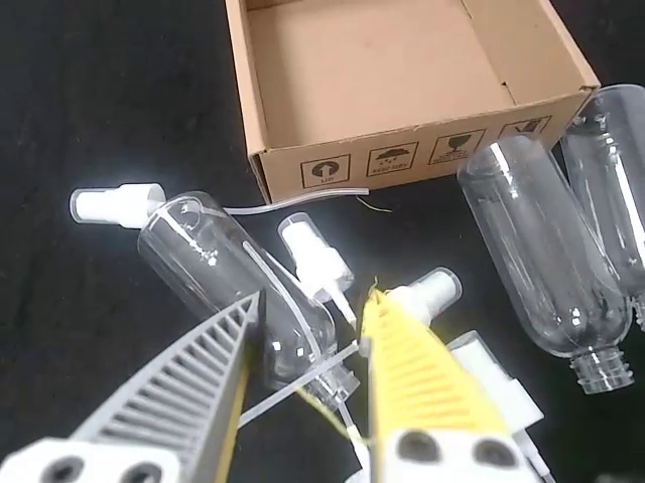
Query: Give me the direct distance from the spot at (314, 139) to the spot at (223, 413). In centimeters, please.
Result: 21.2 centimetres
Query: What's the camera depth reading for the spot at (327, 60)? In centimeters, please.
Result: 30.9 centimetres
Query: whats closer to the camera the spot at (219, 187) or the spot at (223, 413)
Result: the spot at (223, 413)
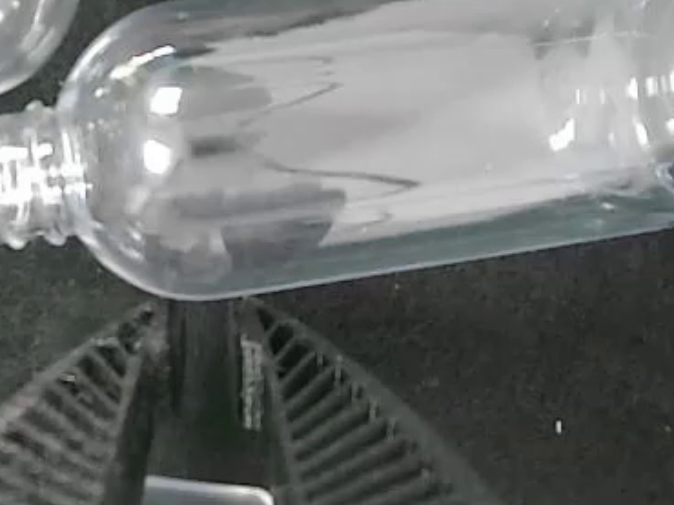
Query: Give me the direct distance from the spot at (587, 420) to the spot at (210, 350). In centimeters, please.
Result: 6.6 centimetres
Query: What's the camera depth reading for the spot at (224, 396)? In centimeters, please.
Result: 13.3 centimetres
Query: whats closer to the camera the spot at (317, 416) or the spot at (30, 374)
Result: the spot at (317, 416)
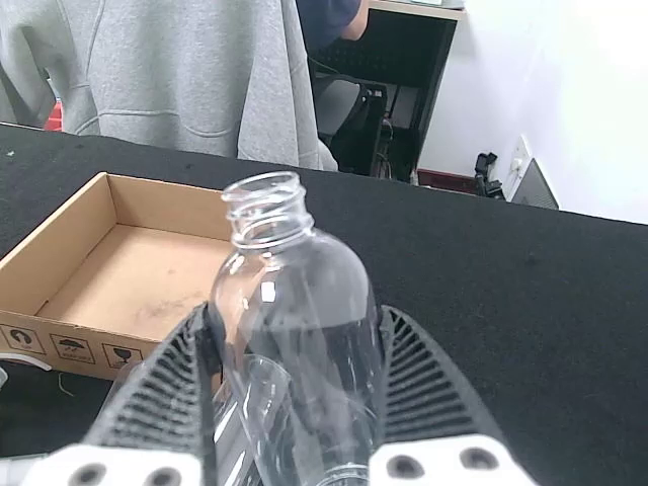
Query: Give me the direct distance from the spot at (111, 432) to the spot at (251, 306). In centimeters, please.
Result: 4.2 centimetres
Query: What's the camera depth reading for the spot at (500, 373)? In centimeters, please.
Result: 31.6 centimetres
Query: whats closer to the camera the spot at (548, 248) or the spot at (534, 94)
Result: the spot at (548, 248)
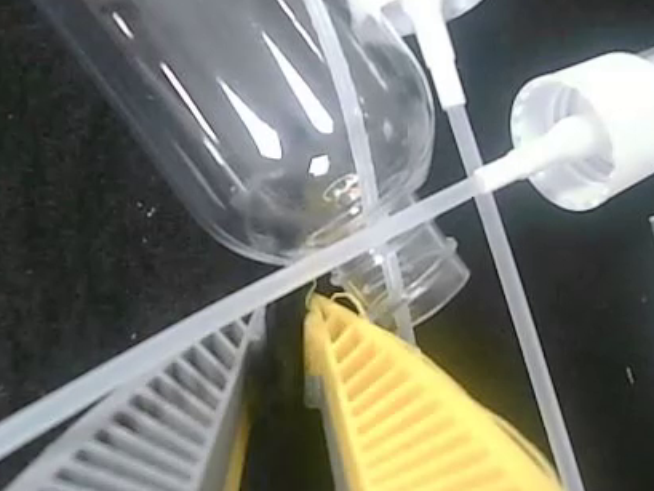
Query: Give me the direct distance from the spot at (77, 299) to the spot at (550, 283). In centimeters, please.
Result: 9.0 centimetres
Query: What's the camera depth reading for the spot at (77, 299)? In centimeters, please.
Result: 13.8 centimetres
